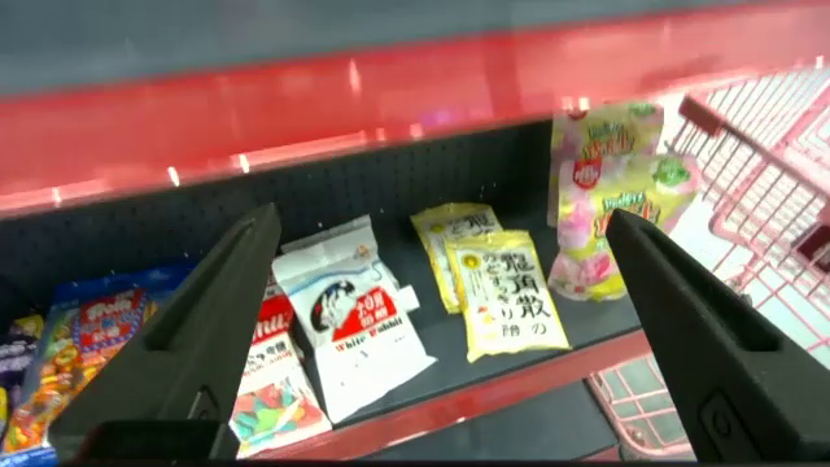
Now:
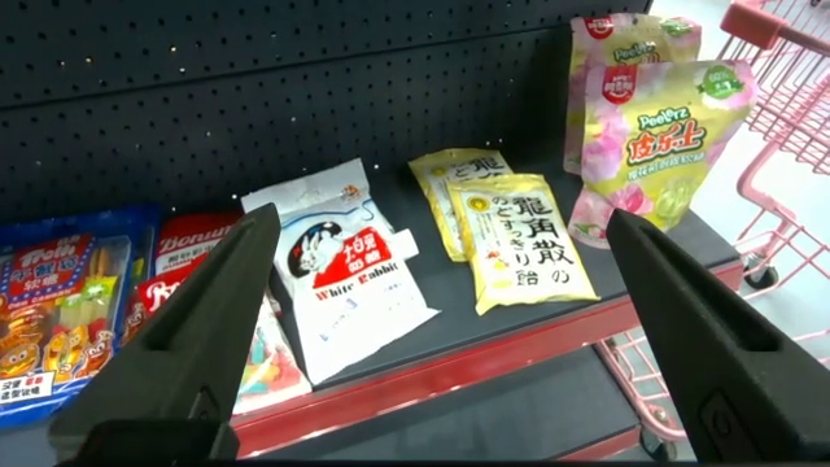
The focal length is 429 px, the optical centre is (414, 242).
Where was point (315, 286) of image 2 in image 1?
[334, 339]
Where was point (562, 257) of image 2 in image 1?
[540, 311]
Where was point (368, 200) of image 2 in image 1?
[377, 260]
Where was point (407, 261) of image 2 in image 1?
[410, 313]
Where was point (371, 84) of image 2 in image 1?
[379, 159]
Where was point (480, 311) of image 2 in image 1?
[470, 360]
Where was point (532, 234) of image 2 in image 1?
[516, 289]
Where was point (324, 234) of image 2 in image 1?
[340, 292]
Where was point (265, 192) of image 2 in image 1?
[291, 256]
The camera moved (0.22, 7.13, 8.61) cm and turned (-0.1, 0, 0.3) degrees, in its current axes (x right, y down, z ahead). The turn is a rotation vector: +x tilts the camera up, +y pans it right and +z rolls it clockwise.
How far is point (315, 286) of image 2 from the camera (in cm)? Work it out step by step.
Same point in image 1: (334, 339)
Lens distortion: small
Without the rotation = (334, 339) rotated by (0.1, 0, -0.3) degrees = (335, 339)
Shift in y = 339 - 286 = 53 px
Pixels from centre = 339 - 242 = 97 px
Depth = (focal length × move down - pixels from centre × move ahead) / shift = (429 × 7.13 - 97 × 8.61) / 53 = (3058.77 - 835.17) / 53 = 2223.6 / 53 = 42.0 cm
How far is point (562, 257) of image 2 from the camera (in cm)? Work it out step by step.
Same point in image 1: (540, 311)
Lens distortion: small
Without the rotation = (540, 311) rotated by (0.1, 0, -0.3) degrees = (540, 310)
Shift in y = 310 - 257 = 53 px
Pixels from centre = 310 - 242 = 68 px
Depth = (focal length × move down - pixels from centre × move ahead) / shift = (429 × 7.13 - 68 × 8.61) / 53 = (3058.77 - 585.48) / 53 = 2473.29 / 53 = 46.7 cm
